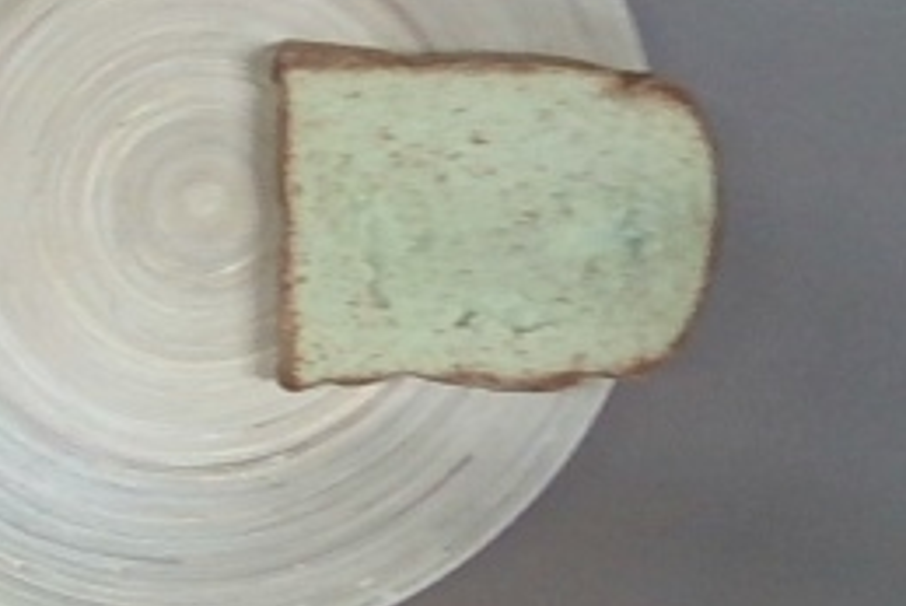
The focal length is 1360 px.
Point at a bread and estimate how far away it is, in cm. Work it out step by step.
Location: (498, 215)
Opposite edges: (285, 215), (715, 215)
Span in the image = 715 - 285 = 430 px
Real span: about 13.9 cm
Depth = focal length * real span / span in the image = 1360 * 13.9 / 430 = 44.0 cm
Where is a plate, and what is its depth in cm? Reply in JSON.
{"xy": [1, 159], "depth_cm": 43.9}
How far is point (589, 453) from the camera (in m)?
0.526
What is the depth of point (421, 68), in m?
0.431
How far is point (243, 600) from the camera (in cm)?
47.5
